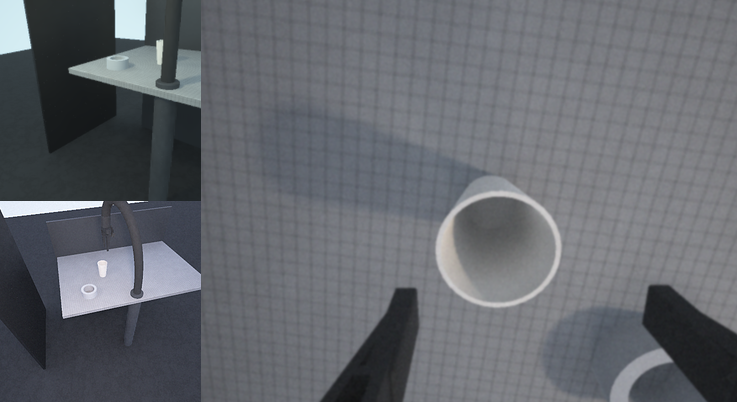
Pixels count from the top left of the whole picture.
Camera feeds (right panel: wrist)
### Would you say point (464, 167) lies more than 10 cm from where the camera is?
yes

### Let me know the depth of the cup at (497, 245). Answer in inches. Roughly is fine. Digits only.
11

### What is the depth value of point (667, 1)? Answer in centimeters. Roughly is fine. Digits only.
27

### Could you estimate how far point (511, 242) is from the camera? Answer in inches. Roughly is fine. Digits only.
11

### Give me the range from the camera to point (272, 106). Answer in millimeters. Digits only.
294

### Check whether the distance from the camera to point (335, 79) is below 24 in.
yes

